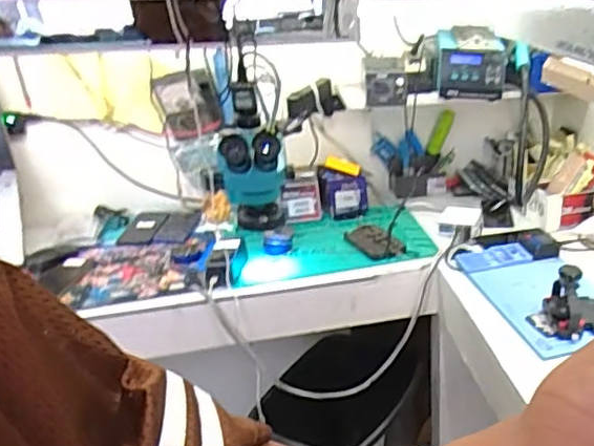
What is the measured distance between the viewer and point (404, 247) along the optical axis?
1348 mm

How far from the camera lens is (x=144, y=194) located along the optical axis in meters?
1.618

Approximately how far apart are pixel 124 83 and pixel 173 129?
13.3 centimetres

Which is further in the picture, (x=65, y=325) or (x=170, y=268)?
(x=170, y=268)

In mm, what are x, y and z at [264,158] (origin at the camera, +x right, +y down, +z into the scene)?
(-48, -109, 1155)

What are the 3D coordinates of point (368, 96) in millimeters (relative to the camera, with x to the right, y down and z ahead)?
(165, -278, 1415)

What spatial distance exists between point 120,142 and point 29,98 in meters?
0.181

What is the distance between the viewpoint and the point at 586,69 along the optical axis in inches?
37.50

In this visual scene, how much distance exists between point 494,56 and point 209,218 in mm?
760

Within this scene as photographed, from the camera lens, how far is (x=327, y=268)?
52.81 inches

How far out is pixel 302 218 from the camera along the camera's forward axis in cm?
154.5

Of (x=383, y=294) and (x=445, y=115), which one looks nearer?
(x=383, y=294)

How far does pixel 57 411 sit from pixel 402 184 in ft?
4.832

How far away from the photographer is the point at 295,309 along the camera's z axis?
130.6cm

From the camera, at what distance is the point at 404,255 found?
1.334 meters

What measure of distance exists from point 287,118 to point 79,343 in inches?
47.28

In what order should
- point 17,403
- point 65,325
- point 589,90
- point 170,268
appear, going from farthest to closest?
1. point 170,268
2. point 589,90
3. point 65,325
4. point 17,403

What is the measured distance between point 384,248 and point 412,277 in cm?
11.4

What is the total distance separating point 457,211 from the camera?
57.05 inches

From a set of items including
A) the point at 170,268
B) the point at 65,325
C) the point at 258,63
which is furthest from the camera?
the point at 170,268

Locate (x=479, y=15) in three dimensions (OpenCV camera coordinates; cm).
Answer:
(38.8, -43.9, 132.8)

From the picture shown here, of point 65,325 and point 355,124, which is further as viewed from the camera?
point 355,124

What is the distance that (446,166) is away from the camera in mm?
1602
